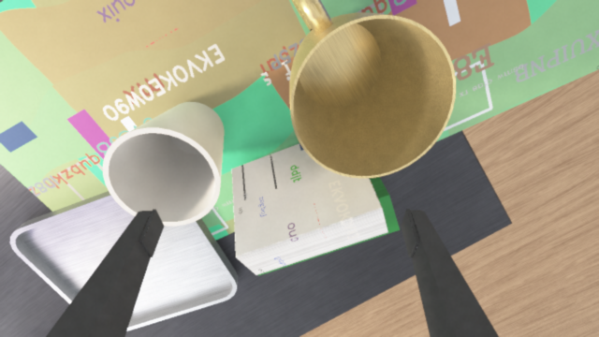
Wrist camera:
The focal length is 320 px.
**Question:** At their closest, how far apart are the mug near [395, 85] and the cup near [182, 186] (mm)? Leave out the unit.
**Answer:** 52

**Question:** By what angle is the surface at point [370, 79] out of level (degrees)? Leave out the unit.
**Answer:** 1

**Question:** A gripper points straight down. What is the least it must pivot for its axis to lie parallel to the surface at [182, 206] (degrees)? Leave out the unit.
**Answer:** 7

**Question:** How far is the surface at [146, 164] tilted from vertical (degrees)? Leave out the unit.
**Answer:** 7

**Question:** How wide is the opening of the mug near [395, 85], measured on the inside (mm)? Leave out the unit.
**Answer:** 76

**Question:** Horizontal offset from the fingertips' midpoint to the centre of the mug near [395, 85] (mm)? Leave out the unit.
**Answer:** 59

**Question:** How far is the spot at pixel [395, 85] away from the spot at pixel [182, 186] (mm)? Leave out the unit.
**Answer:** 164

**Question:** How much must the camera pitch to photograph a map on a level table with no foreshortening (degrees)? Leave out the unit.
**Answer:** 28

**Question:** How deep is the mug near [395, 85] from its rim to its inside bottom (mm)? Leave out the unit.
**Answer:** 97

